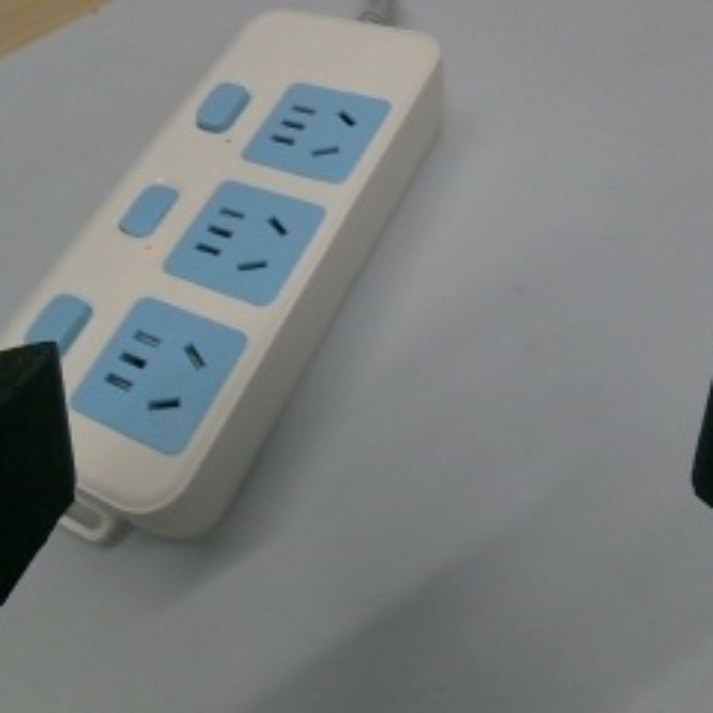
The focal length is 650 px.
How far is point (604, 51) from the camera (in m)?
0.221
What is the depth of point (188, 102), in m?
0.201
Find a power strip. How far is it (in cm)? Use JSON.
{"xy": [185, 304], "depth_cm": 16.2}
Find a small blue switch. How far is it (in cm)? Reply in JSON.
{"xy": [224, 105], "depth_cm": 19.3}
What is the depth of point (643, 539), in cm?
14.7
